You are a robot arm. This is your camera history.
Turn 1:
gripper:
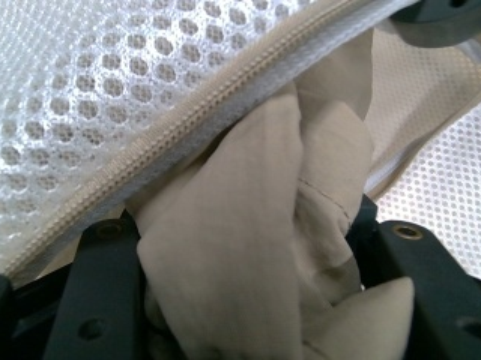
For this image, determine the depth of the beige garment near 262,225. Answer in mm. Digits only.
60
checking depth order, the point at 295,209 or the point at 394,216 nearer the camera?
point at 295,209
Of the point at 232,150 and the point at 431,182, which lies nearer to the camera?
point at 232,150
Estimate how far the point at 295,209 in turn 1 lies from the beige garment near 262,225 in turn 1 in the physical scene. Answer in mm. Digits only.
10
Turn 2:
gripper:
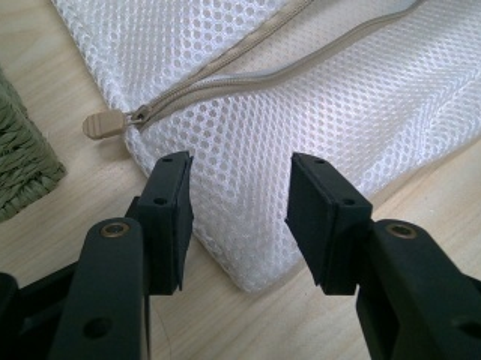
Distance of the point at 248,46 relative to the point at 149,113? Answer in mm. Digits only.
55
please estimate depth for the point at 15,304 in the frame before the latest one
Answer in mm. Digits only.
61
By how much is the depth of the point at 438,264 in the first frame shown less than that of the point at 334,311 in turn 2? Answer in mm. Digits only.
55
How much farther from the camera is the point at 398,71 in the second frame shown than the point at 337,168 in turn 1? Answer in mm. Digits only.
87
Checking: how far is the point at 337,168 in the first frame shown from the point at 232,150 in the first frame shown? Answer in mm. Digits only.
23
